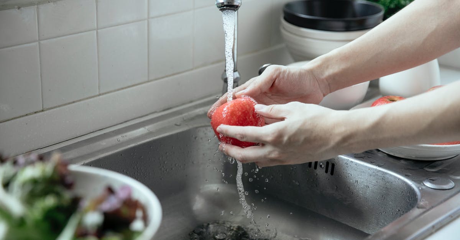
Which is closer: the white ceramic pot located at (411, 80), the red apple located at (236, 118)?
That's the red apple.
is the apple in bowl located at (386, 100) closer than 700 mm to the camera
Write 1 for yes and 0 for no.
0
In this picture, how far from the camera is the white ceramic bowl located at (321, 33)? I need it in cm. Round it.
Its depth is about 148 cm.
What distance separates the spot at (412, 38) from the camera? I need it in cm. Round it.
127 cm.
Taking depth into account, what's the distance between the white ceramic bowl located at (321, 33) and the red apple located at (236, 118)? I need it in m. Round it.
Around 0.38 m.
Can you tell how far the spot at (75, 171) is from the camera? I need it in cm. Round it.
The camera is 88 cm from the spot at (75, 171).
